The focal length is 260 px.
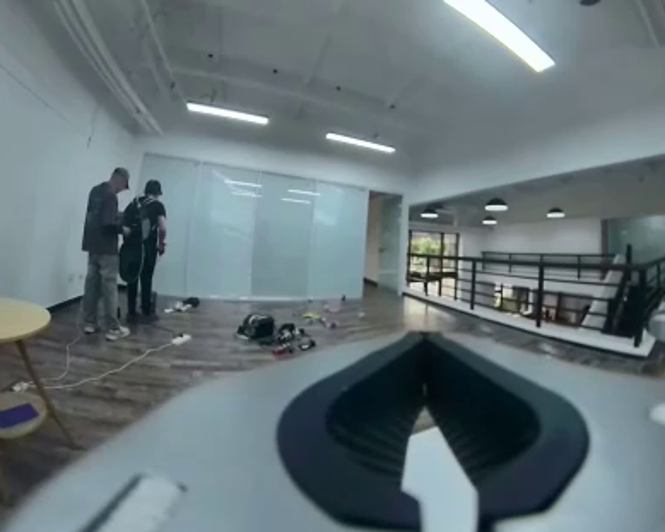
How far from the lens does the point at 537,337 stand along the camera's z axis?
97.33 inches

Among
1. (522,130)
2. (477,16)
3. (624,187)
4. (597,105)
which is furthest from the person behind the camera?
(624,187)

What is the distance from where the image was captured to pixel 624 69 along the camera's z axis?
1037 millimetres

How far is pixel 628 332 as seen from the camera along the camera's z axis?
74.09 inches

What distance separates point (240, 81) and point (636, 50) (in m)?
5.298

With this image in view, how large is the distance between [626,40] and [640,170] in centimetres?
393.8

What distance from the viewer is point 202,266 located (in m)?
4.531

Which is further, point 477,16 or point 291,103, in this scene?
point 291,103

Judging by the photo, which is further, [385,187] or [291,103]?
[385,187]

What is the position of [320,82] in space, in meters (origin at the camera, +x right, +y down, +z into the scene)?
(-0.353, -2.795, 3.522)

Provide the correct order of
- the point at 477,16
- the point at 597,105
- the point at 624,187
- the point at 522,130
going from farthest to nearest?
the point at 624,187
the point at 522,130
the point at 597,105
the point at 477,16

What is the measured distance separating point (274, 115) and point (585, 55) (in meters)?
5.043

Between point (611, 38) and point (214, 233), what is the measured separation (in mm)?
6229

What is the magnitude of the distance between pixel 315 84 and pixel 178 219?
3.132 m

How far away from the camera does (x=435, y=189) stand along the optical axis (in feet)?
14.995

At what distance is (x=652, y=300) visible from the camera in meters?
1.941

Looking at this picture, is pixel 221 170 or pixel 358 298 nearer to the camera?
pixel 221 170

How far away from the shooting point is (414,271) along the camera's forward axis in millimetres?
5799

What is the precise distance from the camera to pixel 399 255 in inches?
217.95

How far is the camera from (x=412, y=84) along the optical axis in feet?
10.354

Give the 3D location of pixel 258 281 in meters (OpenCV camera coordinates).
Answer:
(-1.296, 0.283, 4.810)

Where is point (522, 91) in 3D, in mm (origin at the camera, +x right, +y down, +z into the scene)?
(2509, -2411, 2390)

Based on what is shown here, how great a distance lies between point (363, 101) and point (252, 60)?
6.175ft
